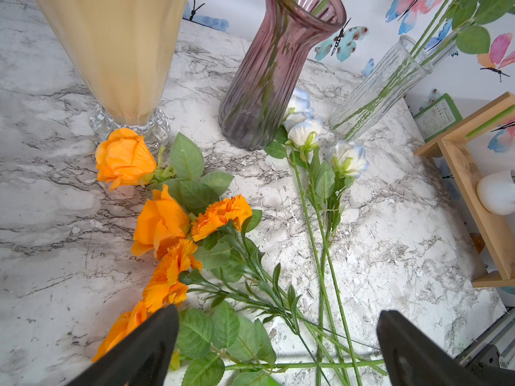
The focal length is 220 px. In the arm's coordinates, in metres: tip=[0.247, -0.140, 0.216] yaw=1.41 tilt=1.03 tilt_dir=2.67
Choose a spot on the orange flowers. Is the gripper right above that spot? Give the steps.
Orange flowers: at (162, 227)
Where the gripper would land: (204, 319)
Gap right in the picture ≈ -0.061 m
Gap up in the picture ≈ 0.081 m
Picture right, in the arm's axes = (cos(yaw), sin(yaw)) = (cos(1.41), sin(1.41)) = (0.160, 0.987)
Picture up, in the arm's axes = (-sin(yaw), cos(yaw)) = (-0.987, 0.160)
Move = gap right · picture right + gap up · picture up = -0.061 · (0.160, 0.987) + 0.081 · (-0.987, 0.160) = (-0.090, -0.047) m
Goal = tip + move = (0.247, -0.140) + (-0.090, -0.047) = (0.157, -0.187) m
Distance to move = √((-0.090)² + (-0.047)²) = 0.102 m
Lined up (within 0.02 m)? 0.102 ≥ 0.02, so no
